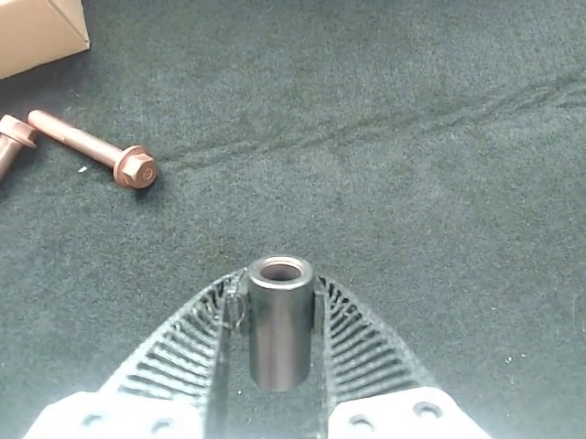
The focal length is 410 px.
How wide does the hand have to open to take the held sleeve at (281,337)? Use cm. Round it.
2 cm
